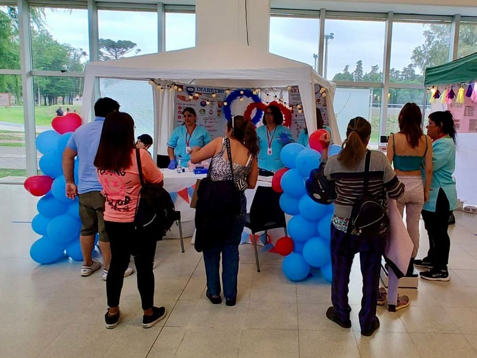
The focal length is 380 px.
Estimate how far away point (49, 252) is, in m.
3.211
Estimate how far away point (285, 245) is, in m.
3.195
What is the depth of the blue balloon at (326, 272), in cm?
291.8
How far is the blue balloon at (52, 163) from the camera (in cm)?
314.3
